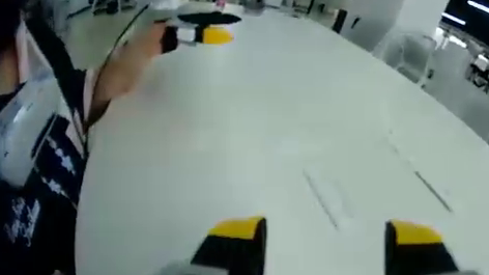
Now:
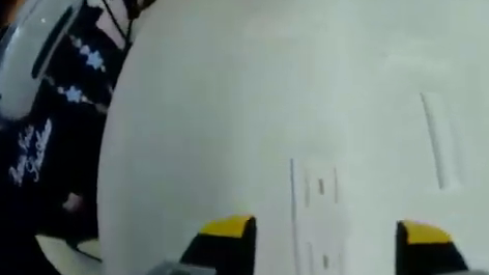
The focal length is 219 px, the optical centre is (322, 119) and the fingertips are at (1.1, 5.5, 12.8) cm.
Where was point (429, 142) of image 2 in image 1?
[316, 200]
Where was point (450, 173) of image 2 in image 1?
[341, 216]
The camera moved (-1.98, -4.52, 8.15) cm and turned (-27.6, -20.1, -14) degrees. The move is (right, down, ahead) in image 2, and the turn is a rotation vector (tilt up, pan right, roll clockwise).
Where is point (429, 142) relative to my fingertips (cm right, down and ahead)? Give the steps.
Same point in image 1: (316, 200)
Lens distortion: large, but it mostly cancels out here
Without the rotation = (316, 200) rotated by (27.6, 20.1, 14) degrees = (388, 98)
Parallax in y = 98 - 142 = -44 px
Pixels from centre = 98 - 119 = -21 px
Depth = (focal length * move down - pixels from centre * move ahead) / parallax = (219 * (-4.52) - (-21) * 8.15) / (-44) = (-989.88 - (-171.15)) / (-44) = -818.73 / (-44) = 18.6 cm
Right of the camera ≈ 9.9 cm
Down from the camera ≈ 2.2 cm
From the fingertips = (right, down, depth) - fingertips = (9.9, 2.2, 18.6) - (1.1, 5.5, 12.8) = (8.8, -3.3, 5.8) cm
Between the fingers? no
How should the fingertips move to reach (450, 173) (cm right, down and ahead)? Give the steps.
Same point in image 1: (341, 216)
Lens distortion: large, but it mostly cancels out here
Without the rotation = (341, 216) rotated by (27.6, 20.1, 14) degrees = (407, 119)
Parallax in y = 119 - 173 = -54 px
Pixels from centre = 119 - 119 = 0 px
Depth = (focal length * move down - pixels from centre * move ahead) / parallax = (219 * (-4.52) - 0 * 8.15) / (-54) = (-989.88 - 0) / (-54) = -989.88 / (-54) = 18.3 cm
Right of the camera ≈ 12.5 cm
Down from the camera ≈ 5.3 cm
From the fingertips = (right, down, depth) - fingertips = (12.5, 5.3, 18.3) - (1.1, 5.5, 12.8) = (11.4, -0.2, 5.5) cm
Between the fingers? no
